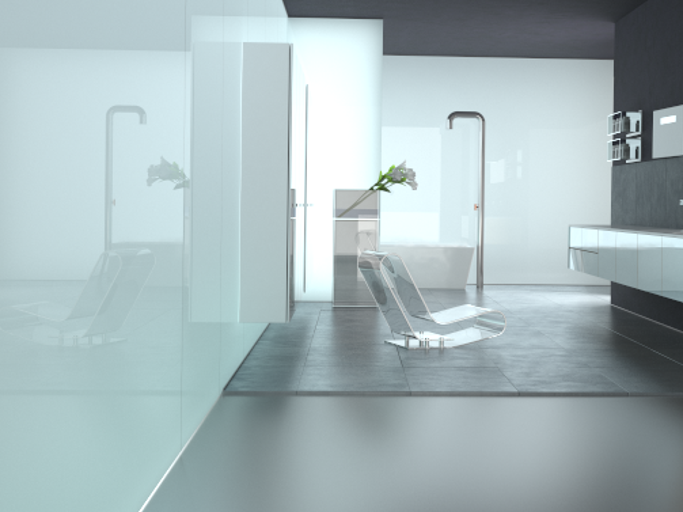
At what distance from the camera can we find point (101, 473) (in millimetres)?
4394

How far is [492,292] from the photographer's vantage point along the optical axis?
18.1 meters

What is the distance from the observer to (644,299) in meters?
14.2

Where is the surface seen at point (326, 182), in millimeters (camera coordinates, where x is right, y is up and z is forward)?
(-193, 977, 16031)

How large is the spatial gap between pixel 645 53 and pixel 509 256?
246 inches

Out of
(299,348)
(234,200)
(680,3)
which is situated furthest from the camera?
(680,3)

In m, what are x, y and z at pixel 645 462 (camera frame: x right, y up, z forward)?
(1.58, -1.08, 6.22)

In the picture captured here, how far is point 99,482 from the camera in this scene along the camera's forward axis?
4.37 m

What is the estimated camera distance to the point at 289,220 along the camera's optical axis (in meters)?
9.57

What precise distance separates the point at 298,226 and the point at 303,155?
48.1 inches

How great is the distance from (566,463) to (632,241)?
5.87m

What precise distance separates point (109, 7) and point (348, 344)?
7.16 metres

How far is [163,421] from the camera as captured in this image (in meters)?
5.83

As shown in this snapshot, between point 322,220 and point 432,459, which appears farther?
point 322,220

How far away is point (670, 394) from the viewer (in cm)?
844

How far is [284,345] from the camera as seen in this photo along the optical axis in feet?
36.5

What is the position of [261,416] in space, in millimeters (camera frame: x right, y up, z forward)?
(-493, -994, 7567)

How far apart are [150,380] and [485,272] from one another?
1485 centimetres

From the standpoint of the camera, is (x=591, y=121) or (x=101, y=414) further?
(x=591, y=121)

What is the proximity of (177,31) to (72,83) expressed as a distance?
2.28 metres

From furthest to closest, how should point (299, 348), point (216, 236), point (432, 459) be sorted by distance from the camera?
point (299, 348) > point (216, 236) > point (432, 459)

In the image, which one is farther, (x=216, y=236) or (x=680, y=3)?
(x=680, y=3)

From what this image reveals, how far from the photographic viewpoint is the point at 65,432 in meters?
3.84
